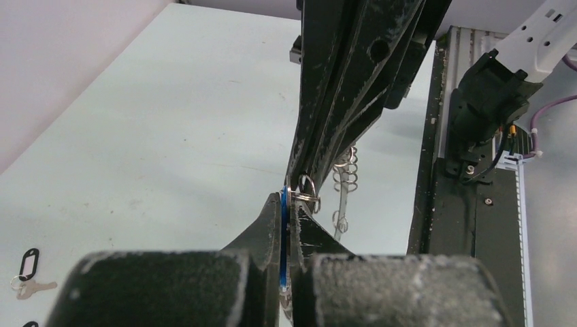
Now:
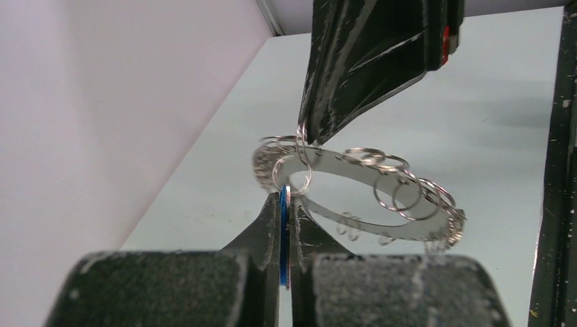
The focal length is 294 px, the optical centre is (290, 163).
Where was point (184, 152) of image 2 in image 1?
[46, 123]
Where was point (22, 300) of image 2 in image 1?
out of view
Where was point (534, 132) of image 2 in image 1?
[411, 142]
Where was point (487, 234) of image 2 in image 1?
[373, 228]
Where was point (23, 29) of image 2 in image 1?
out of view
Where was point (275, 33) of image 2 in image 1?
[178, 1]
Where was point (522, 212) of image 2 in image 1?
[399, 209]
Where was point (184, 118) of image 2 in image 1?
[49, 79]
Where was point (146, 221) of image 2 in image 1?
out of view
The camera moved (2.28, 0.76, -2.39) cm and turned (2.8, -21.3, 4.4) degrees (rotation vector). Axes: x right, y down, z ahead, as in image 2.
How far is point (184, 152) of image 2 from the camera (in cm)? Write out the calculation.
In image 1: (46, 123)
Lens distortion: small
Without the rotation = (46, 123) rotated by (-2.8, 21.3, -4.4) degrees = (191, 155)
Disparity in x = 191 − 184 = 7 px, too small to triangulate
Depth by eye ≈ 74.7 cm
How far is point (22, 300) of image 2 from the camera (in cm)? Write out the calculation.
In image 1: out of view, so can't triangulate
Depth by eye ≈ 52.4 cm
